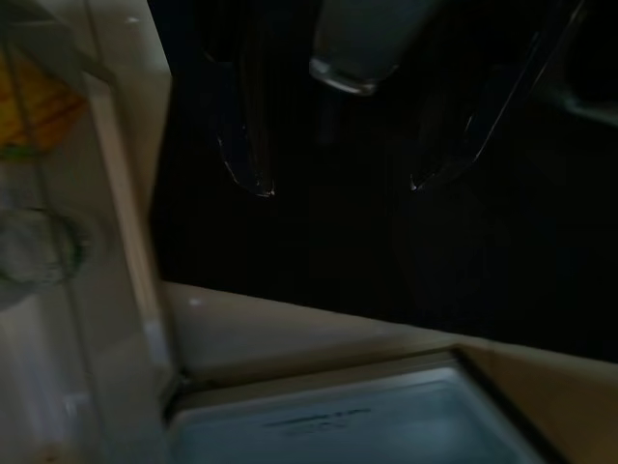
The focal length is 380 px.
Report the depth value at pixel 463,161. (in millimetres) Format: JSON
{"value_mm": 87}

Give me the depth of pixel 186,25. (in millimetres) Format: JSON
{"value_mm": 62}

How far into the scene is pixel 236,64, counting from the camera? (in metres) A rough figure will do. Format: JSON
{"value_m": 0.07}

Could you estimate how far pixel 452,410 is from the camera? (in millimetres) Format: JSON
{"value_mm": 559}

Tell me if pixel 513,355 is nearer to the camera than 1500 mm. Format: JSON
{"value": true}

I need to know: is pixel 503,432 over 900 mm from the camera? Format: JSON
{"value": false}

